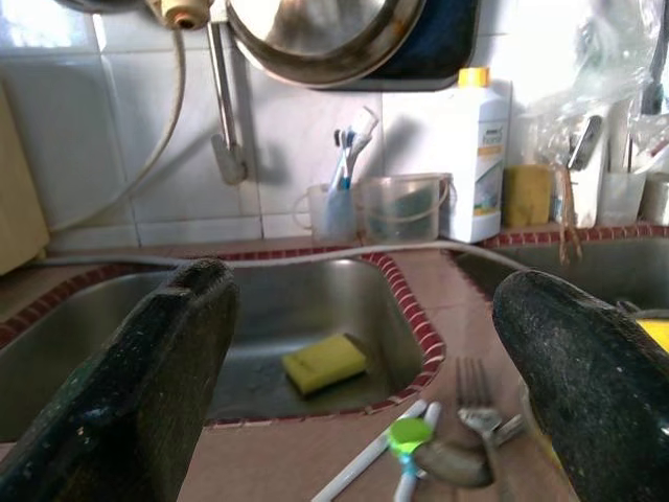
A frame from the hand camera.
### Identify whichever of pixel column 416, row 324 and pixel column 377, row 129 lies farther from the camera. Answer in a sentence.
Checking pixel column 416, row 324 against pixel column 377, row 129, the farther from the camera turns out to be pixel column 377, row 129.

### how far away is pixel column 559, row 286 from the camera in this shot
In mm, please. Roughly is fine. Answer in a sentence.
By my estimate, pixel column 559, row 286 is 87 mm from the camera.

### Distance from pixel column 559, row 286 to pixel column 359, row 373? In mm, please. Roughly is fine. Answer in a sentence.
The estimated distance from pixel column 559, row 286 to pixel column 359, row 373 is 505 mm.

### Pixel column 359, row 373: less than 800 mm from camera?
Yes

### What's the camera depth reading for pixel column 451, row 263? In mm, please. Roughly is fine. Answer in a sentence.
Relative to the camera, pixel column 451, row 263 sits at a depth of 522 mm.

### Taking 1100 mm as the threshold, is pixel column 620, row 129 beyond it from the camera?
No

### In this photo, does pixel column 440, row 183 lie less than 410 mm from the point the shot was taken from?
No

